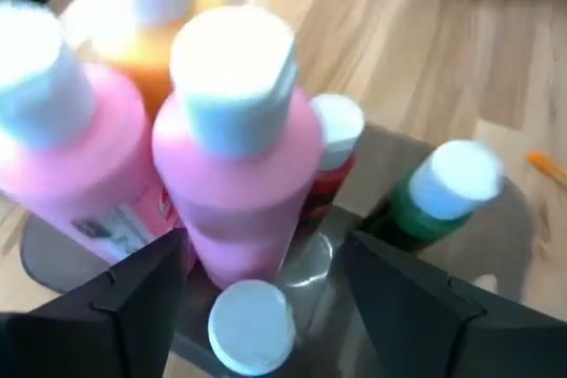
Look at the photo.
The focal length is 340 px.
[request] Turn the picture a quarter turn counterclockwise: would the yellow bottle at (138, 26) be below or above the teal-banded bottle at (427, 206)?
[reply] Below.
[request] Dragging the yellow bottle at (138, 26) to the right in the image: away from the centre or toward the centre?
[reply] Toward the centre.
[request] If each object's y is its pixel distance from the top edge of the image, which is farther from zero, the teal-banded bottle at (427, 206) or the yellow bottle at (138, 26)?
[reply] The teal-banded bottle.
